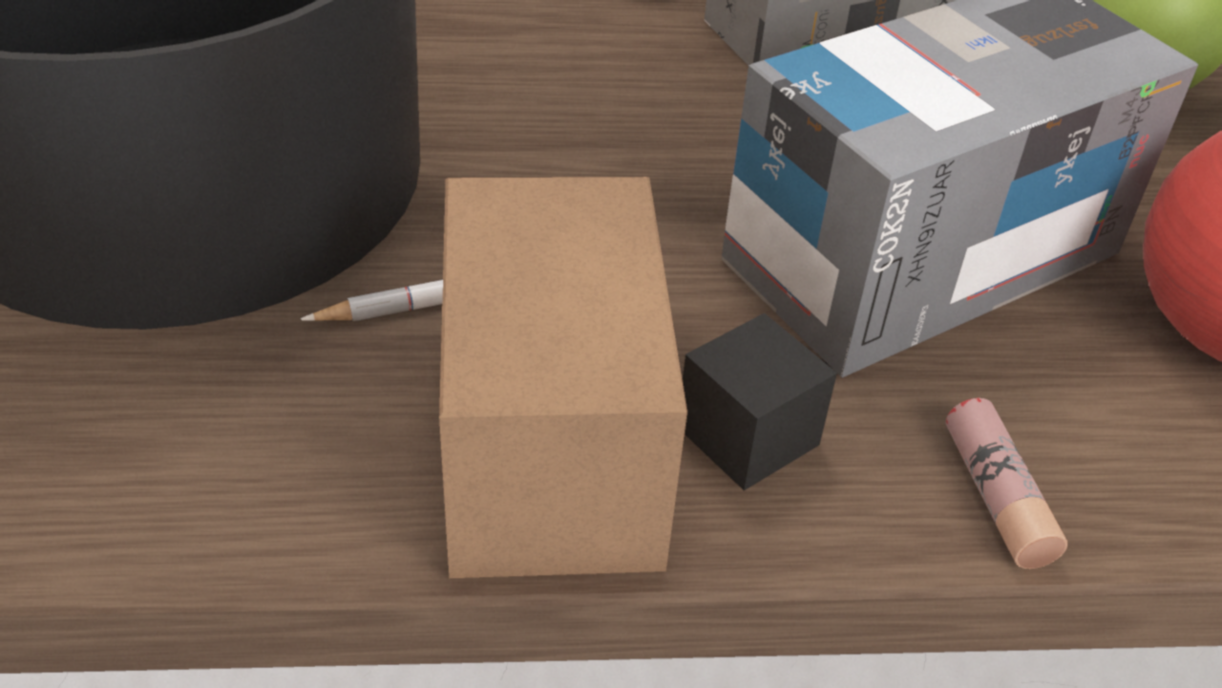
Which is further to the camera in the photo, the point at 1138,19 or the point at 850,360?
the point at 1138,19

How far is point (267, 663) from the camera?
341 mm

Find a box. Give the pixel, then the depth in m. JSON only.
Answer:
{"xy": [557, 378], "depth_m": 0.298}

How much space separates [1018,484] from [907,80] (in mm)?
119

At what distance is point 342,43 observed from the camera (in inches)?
14.30

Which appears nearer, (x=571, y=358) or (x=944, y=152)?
(x=571, y=358)

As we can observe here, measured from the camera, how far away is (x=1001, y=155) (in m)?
0.362

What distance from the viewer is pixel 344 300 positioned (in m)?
0.406

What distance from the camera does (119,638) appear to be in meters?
0.329

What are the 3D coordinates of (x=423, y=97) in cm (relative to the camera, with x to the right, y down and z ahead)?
(-7.1, -9.3, 48.9)

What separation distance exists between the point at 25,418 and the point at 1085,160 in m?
0.318

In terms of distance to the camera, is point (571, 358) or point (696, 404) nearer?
point (571, 358)

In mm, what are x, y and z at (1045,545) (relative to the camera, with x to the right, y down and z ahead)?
(113, 52, 336)

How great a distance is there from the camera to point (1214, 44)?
0.473 metres

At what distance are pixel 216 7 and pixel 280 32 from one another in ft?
0.562

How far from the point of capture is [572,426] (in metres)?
0.295

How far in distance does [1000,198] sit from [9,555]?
28.8 cm

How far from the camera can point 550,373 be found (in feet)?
0.983
